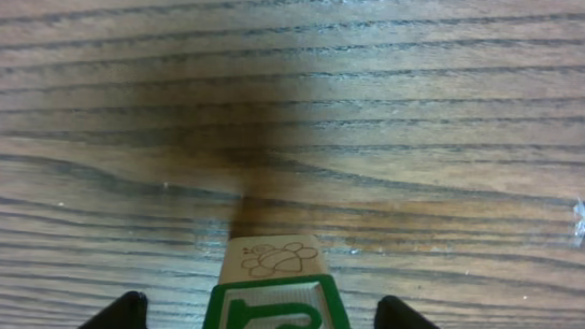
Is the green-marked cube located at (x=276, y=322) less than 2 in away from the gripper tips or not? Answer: yes
